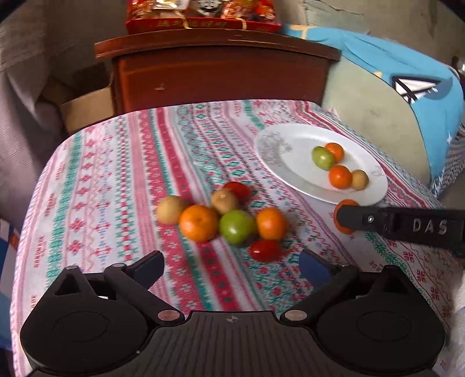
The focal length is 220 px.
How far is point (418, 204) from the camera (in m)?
0.239
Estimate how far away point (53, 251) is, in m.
0.155
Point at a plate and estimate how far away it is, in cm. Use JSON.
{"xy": [290, 173], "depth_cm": 25.3}
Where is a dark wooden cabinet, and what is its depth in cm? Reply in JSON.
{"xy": [218, 75], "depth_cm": 33.2}
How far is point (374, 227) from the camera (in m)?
0.117
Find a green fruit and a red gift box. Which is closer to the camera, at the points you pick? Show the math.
Green fruit: at (237, 226), depth ≈ 17.6 cm
Red gift box: at (203, 21), depth ≈ 39.4 cm
Comparison: 17.6 < 39.4
Answer: green fruit
